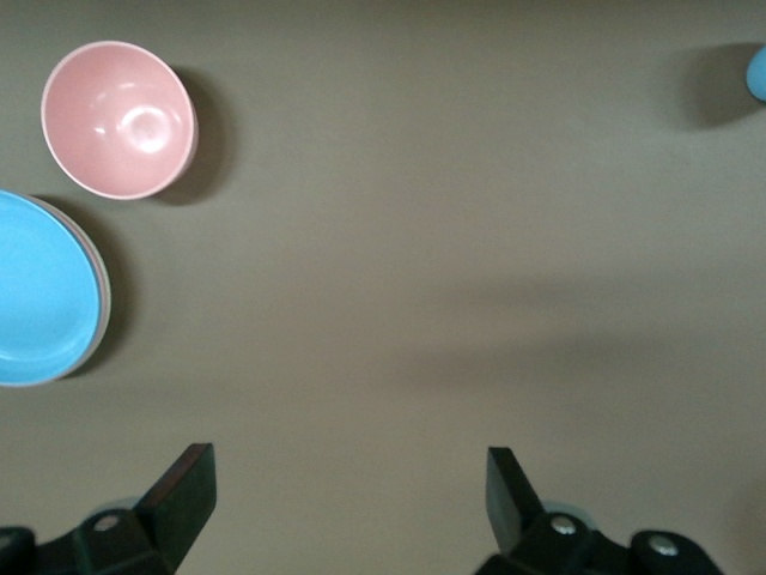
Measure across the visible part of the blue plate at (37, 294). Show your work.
True size ~ 17.6 cm
Edge pixels: (55, 207), (55, 379)
Size in the image = 379 - 207 = 172 px
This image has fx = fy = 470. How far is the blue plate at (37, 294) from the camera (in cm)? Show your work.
Depth = focal length * true size / size in the image = 470 * 17.6 / 172 = 48.1 cm
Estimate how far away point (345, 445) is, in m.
0.519
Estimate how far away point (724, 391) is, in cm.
50.7
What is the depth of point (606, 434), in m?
0.516
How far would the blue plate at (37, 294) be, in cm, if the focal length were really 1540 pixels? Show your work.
Depth = focal length * true size / size in the image = 1540 * 17.6 / 172 = 157.6 cm
